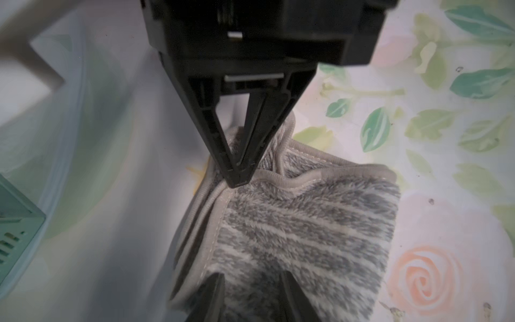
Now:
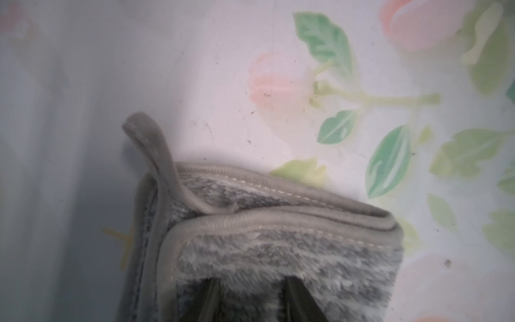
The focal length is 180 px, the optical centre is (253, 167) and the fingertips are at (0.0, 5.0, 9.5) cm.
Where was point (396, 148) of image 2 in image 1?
[379, 120]
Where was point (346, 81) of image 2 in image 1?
[342, 82]
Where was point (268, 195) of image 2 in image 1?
[298, 155]
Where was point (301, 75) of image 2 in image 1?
[315, 80]
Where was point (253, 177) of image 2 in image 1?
[289, 142]
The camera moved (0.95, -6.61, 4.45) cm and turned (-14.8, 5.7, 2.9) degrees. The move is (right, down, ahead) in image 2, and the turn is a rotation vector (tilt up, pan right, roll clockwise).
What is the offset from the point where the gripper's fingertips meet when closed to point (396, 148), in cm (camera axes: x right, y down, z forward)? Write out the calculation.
Same point in image 1: (379, 120)
Lens distortion: small
Without the rotation = (379, 120) rotated by (14.8, -5.7, -2.9) degrees = (362, 64)
Parallax in y = 64 − 148 = -84 px
Pixels from centre = 64 − 167 = -103 px
Depth = (focal length × move down − pixels from centre × move ahead) / parallax = (180 × (-6.61) − (-103) × 4.45) / (-84) = (-1189.8 − (-458.35)) / (-84) = -731.45 / (-84) = 8.7 cm
Right of the camera = (x − centre x) × depth / focal length = (396 − 253) × 8.7 / 180 = 6.9 cm
Down from the camera = (y − centre y) × depth / focal length = (148 − 167) × 8.7 / 180 = -0.9 cm
From the fingertips = (right, down, depth) − fingertips = (6.9, -0.9, 8.7) − (0.0, 5.0, 9.5) = (6.9, -5.9, -0.8) cm
Is that point where the fingertips would close? no
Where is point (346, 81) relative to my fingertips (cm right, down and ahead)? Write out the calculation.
Same point in image 1: (342, 82)
Lens distortion: small, but non-square pixels can throw off triangulation
Depth ≈ 8.9 cm
Right of the camera ≈ 4.6 cm
Down from the camera ≈ -4.0 cm
From the fingertips = (right, down, depth) − fingertips = (4.6, -4.0, 8.9) − (0.0, 5.0, 9.5) = (4.6, -9.0, -0.6) cm
Is that point where the fingertips would close? no
